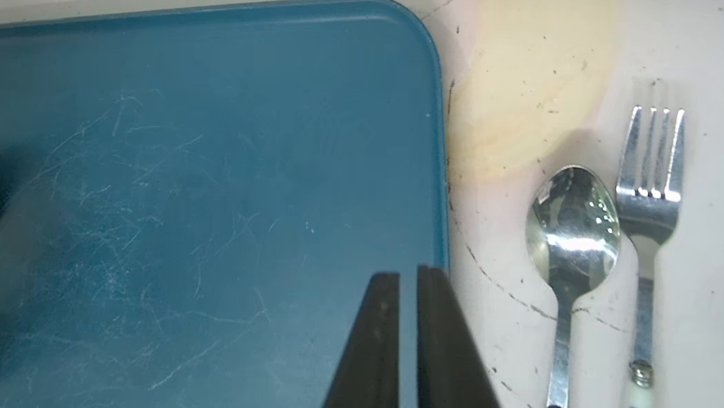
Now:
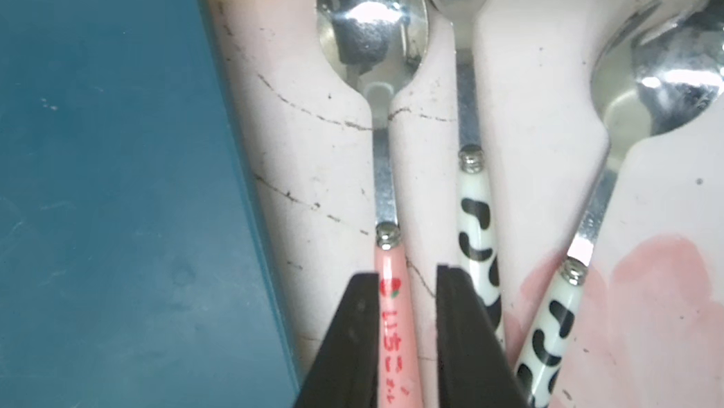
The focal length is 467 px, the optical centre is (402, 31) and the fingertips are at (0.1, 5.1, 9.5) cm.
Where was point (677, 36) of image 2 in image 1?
out of view
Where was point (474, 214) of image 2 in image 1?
out of view
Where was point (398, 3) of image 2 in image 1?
[600, 234]
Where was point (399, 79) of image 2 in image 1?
[588, 287]
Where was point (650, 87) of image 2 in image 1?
out of view
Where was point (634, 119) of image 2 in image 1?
out of view
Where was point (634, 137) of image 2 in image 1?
out of view
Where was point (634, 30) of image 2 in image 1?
out of view
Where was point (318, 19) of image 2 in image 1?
[531, 226]
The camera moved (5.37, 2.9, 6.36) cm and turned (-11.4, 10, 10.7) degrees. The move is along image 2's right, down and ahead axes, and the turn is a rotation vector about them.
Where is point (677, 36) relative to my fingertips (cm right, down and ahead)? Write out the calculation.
Match in image 1: out of view, so can't triangulate
Depth ≈ 12.8 cm
Right of the camera = (x - centre x) * depth / focal length = (677 - 402) * 12.8 / 467 = 7.5 cm
Down from the camera = (y - centre y) * depth / focal length = (36 - 31) * 12.8 / 467 = 0.1 cm
Offset = (right, down, depth) - fingertips = (7.5, 0.1, 12.8) - (0.1, 5.1, 9.5) = (7.4, -5.0, 3.3) cm
Between the fingers? no
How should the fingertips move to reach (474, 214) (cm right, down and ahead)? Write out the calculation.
Match in image 1: out of view, so can't triangulate
Depth ≈ 15.1 cm
Right of the camera ≈ 2.3 cm
Down from the camera ≈ 5.5 cm
Offset = (right, down, depth) - fingertips = (2.3, 5.5, 15.1) - (0.1, 5.1, 9.5) = (2.2, 0.4, 5.6) cm
Between the fingers? no
